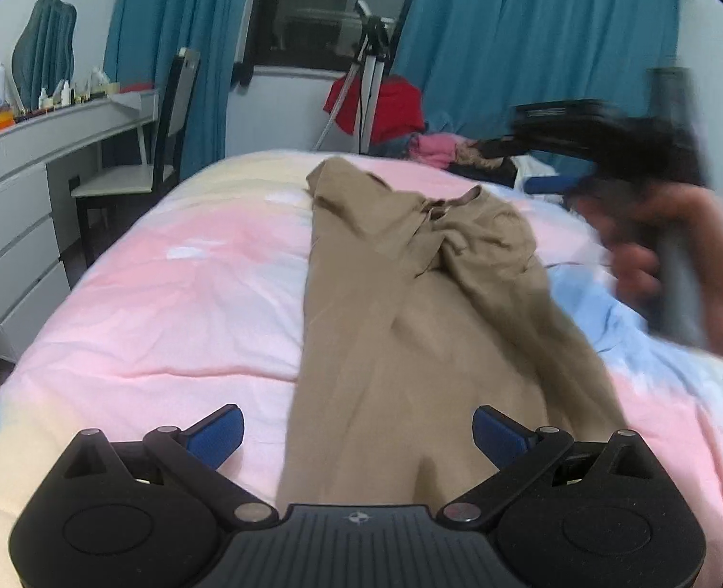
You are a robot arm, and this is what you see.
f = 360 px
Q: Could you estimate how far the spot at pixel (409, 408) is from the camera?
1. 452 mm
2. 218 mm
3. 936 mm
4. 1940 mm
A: 2
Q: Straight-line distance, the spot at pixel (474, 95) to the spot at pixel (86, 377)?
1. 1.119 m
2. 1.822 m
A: 2
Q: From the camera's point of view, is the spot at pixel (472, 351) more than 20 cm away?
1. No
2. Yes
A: 2
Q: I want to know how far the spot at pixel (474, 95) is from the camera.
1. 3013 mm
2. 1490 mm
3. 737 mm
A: 2
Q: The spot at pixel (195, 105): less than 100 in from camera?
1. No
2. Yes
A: 2
